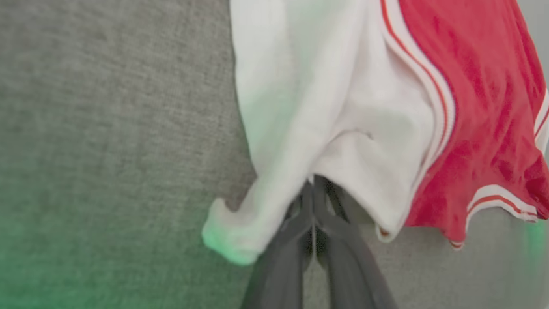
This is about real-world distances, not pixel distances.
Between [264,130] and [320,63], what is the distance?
0.027 m

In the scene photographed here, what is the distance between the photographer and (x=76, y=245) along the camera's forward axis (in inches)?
3.17

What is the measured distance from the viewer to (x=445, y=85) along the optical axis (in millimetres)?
128

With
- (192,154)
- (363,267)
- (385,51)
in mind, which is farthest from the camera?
(385,51)

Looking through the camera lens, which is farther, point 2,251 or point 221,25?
point 221,25

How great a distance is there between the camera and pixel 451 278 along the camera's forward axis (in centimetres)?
19.3

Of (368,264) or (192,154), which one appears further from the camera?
(192,154)

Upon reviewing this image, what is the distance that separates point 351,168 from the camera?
4.01 inches

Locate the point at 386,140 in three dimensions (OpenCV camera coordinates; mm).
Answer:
(38, -5, 108)

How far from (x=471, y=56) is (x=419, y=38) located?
3.7cm

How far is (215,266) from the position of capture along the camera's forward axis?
0.100 metres

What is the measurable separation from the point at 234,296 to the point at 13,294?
5.4cm

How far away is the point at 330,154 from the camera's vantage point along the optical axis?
0.101 metres

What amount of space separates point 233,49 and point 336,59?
0.032 metres

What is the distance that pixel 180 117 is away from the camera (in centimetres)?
9.1

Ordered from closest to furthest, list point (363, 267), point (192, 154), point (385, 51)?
point (363, 267), point (192, 154), point (385, 51)

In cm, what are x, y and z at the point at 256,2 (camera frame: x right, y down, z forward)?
(-0.6, -4.7, 9.8)

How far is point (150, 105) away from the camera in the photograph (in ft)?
0.282

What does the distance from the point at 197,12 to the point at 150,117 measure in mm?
33

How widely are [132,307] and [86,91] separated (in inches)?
2.14

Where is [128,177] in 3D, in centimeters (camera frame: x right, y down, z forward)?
(-3.6, 0.5, 8.5)

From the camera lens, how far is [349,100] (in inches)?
4.13
